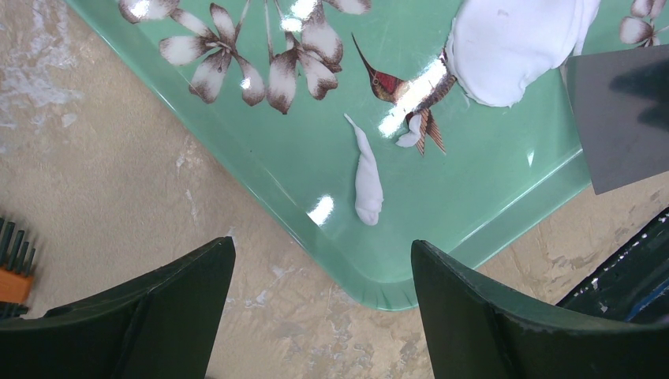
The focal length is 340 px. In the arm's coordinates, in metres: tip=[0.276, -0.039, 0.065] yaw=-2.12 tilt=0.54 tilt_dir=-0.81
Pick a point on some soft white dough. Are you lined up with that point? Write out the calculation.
Soft white dough: pixel (514, 37)
Where the gripper would land: (311, 204)
Offset right in the image ~ 0.111 m
Offset up in the image ~ 0.093 m
Image right, in the arm's axes = (cos(yaw), sin(yaw)) = (cos(-2.12), sin(-2.12)) = (-0.522, -0.853)
Image up, in the arm's axes = (-sin(yaw), cos(yaw)) = (0.853, -0.522)
Move = offset right * image right + offset up * image up = 0.111 * (-0.522, -0.853) + 0.093 * (0.853, -0.522) = (0.021, -0.143) m
Goal = tip + move = (0.276, -0.039) + (0.021, -0.143) = (0.297, -0.182) m
Length of the move = sqrt(0.021**2 + (-0.143)**2) = 0.145 m
Lined up (within 0.02 m)? 0.145 >= 0.02, so no
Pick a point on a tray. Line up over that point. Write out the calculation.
Tray: pixel (470, 195)
Where the gripper would land: (311, 204)
Offset right in the image ~ 0.103 m
Offset up in the image ~ 0.001 m
Image right, in the arm's axes = (cos(yaw), sin(yaw)) = (cos(-2.12), sin(-2.12)) = (-0.522, -0.853)
Image up, in the arm's axes = (-sin(yaw), cos(yaw)) = (0.853, -0.522)
Move = offset right * image right + offset up * image up = 0.103 * (-0.522, -0.853) + 0.001 * (0.853, -0.522) = (-0.053, -0.088) m
Goal = tip + move = (0.276, -0.039) + (-0.053, -0.088) = (0.223, -0.127) m
Length of the move = sqrt((-0.053)**2 + (-0.088)**2) = 0.103 m
Lined up to begin with (within 0.02 m)? 0.103 >= 0.02, so no
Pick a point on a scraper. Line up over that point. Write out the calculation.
Scraper: pixel (616, 82)
Where the gripper would land: (311, 204)
Offset right in the image ~ 0.175 m
Offset up in the image ~ 0.071 m
Image right, in the arm's axes = (cos(yaw), sin(yaw)) = (cos(-2.12), sin(-2.12)) = (-0.522, -0.853)
Image up, in the arm's axes = (-sin(yaw), cos(yaw)) = (0.853, -0.522)
Move = offset right * image right + offset up * image up = 0.175 * (-0.522, -0.853) + 0.071 * (0.853, -0.522) = (-0.031, -0.186) m
Goal = tip + move = (0.276, -0.039) + (-0.031, -0.186) = (0.245, -0.225) m
Length of the move = sqrt((-0.031)**2 + (-0.186)**2) = 0.189 m
Lined up to begin with (within 0.02 m)? 0.189 >= 0.02, so no
